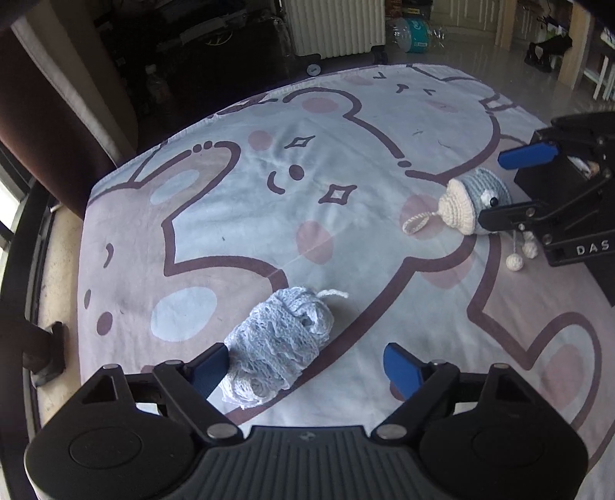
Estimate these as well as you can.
Q1. Could you estimate how far the bear-print blanket located at 238,215 is from the camera?
A1. The bear-print blanket located at 238,215 sits about 9.9in away.

Q2. does the pale-blue yarn ball located at 279,348 sit further than 10in away from the lens
Yes or no?
A2. no

Q3. From this vantage point, how far off is pixel 305,120?
A3. Close to 12.6in.

Q4. Give me the depth of pixel 440,214.
A4. Roughly 8.2in from the viewpoint.

Q5. Pixel 77,271 is how far from the camera?
A5. 13.6in.

Q6. What's the distance to pixel 477,336 from the camera position?
A6. Looks like 6.7in.

Q7. I need to know which is nearer the camera, pixel 148,260 or pixel 86,402.
A7. Pixel 86,402, it seems.

